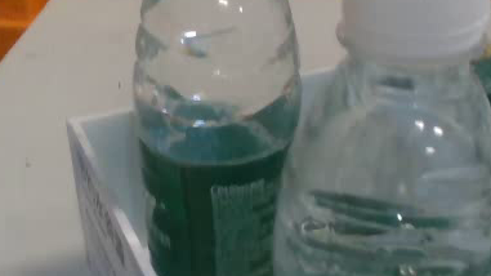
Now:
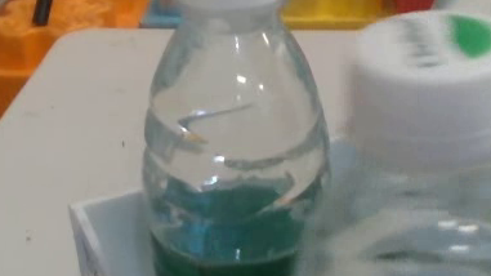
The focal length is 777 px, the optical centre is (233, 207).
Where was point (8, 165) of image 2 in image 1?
[10, 100]
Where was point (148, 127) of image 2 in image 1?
[139, 40]
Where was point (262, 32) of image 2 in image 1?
out of view
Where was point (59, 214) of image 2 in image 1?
[57, 145]
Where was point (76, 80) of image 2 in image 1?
[76, 26]
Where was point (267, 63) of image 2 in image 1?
out of view
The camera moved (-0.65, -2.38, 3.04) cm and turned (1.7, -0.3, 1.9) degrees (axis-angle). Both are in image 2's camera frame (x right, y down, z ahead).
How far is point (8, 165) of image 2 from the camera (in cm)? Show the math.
Same point in image 1: (10, 100)
Lens distortion: small
With the camera's turn undone = (10, 100) rotated by (-1.7, 0.3, -1.9) degrees = (12, 131)
Shift in y = 131 - 165 = -34 px
Pixels from centre = 131 - 207 = -76 px
Depth = (focal length * move down - pixels from centre * move ahead) / shift = (777 * (-2.38) - (-76) * 3.04) / (-34) = (-1849.26 - (-231.04)) / (-34) = -1618.22 / (-34) = 47.6 cm
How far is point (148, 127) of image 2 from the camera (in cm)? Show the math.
Same point in image 1: (139, 40)
Lens distortion: small
With the camera's turn undone = (139, 40) rotated by (-1.7, 0.3, -1.9) degrees = (139, 67)
Shift in y = 67 - 127 = -60 px
Pixels from centre = 67 - 207 = -140 px
Depth = (focal length * move down - pixels from centre * move ahead) / shift = (777 * (-2.38) - (-140) * 3.04) / (-60) = (-1849.26 - (-425.6)) / (-60) = -1423.66 / (-60) = 23.7 cm
